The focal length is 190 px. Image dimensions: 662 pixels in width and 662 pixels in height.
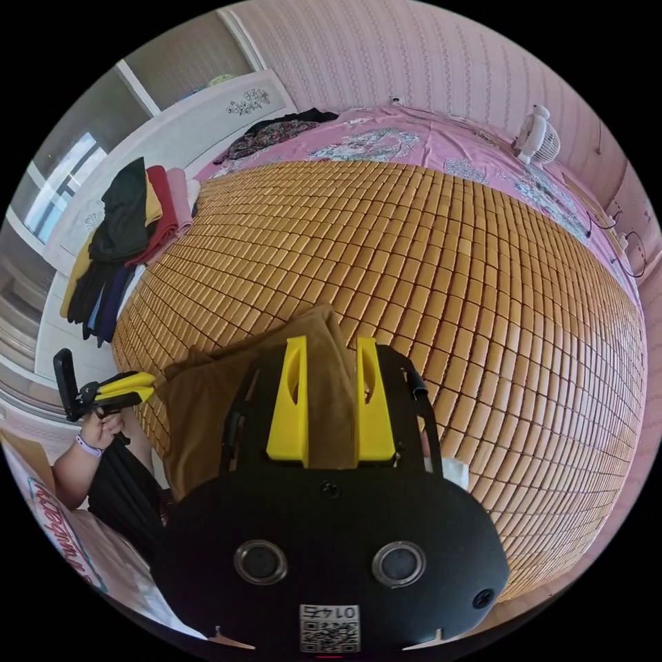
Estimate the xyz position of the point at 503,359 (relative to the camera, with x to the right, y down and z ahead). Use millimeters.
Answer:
(196, 25, 170)

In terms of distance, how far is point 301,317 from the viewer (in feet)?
0.77

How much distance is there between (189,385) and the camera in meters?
0.24

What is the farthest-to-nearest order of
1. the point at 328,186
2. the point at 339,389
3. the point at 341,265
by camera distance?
the point at 328,186
the point at 341,265
the point at 339,389

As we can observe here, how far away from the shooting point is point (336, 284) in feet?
0.82

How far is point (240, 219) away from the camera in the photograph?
35.0 centimetres

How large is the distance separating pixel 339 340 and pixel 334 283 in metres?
0.08

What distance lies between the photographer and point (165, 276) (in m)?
0.36

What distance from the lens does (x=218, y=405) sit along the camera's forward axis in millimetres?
217

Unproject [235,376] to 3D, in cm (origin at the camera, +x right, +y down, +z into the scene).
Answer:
(-12.5, 4.9, 22.7)

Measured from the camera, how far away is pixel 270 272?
0.912ft

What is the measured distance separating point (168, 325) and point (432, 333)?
44.3 cm

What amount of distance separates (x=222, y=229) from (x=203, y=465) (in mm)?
453

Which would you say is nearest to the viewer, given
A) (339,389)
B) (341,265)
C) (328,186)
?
(339,389)

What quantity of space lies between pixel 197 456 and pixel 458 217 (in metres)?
0.54

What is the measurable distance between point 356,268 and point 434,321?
0.12 m

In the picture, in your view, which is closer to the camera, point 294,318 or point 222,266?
point 294,318

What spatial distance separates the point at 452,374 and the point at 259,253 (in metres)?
0.33

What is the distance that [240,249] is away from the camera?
0.32 m

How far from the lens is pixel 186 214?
1.241 ft

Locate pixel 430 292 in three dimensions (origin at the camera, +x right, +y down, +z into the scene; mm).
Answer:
(121, -57, 218)
